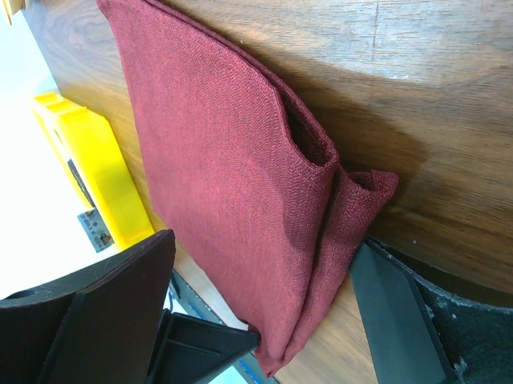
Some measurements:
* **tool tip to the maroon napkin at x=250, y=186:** 4.8 centimeters.
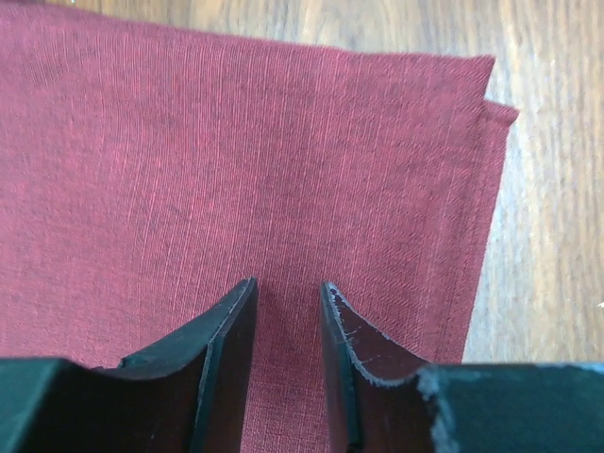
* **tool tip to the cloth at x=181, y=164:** 7.2 centimeters.
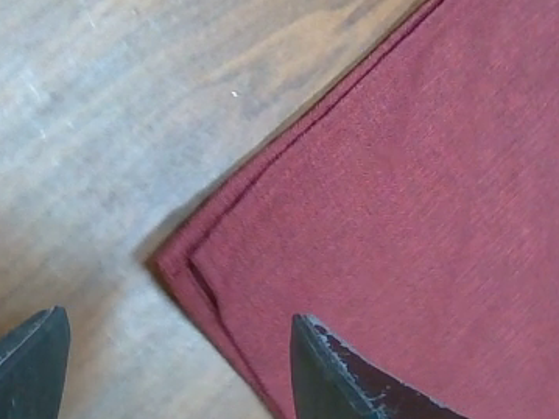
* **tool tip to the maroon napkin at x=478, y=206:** 18.2 centimeters.
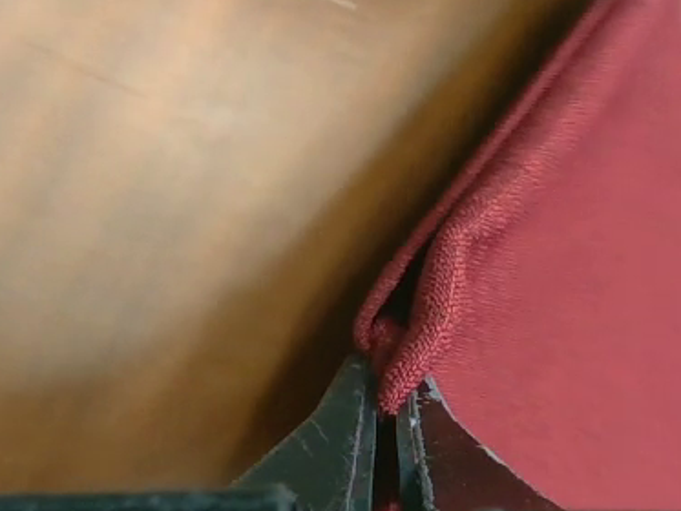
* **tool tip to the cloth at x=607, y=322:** 12.8 centimeters.
